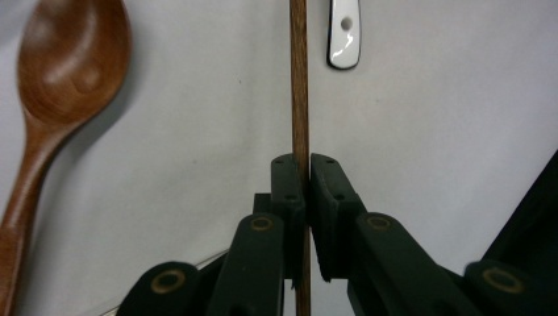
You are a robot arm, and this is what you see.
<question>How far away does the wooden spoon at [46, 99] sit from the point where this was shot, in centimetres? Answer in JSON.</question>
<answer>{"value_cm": 11.2}</answer>
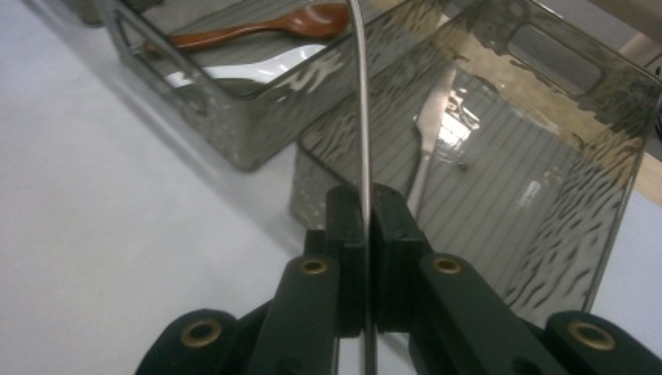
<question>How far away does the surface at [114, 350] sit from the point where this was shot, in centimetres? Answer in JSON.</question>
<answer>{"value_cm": 17.5}</answer>
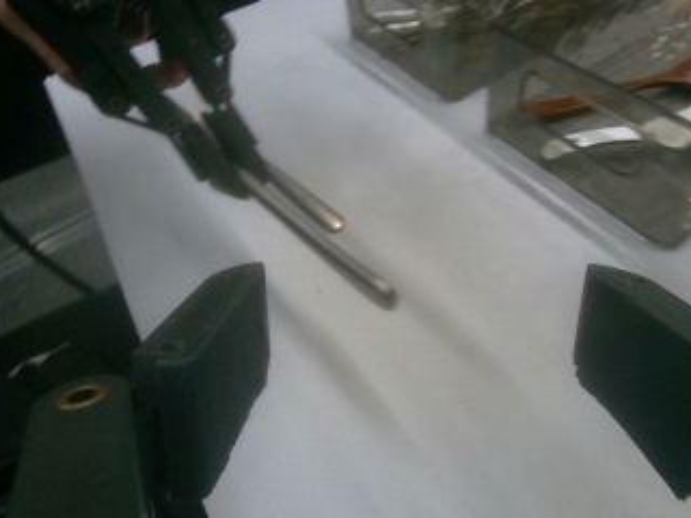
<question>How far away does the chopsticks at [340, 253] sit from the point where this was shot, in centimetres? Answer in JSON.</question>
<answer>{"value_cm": 27.3}</answer>
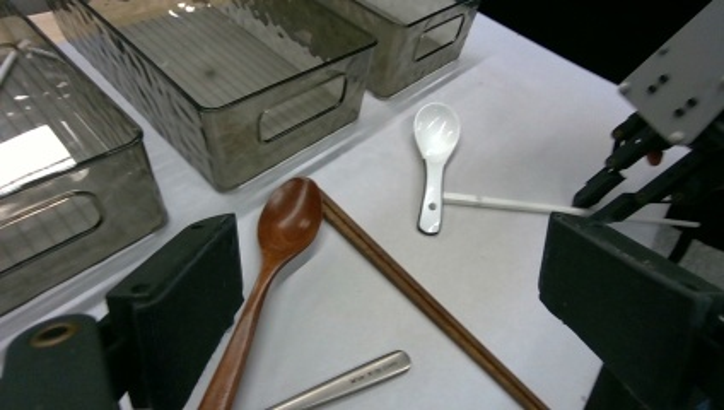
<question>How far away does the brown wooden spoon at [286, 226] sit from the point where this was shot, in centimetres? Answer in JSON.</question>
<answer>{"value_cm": 23.9}</answer>
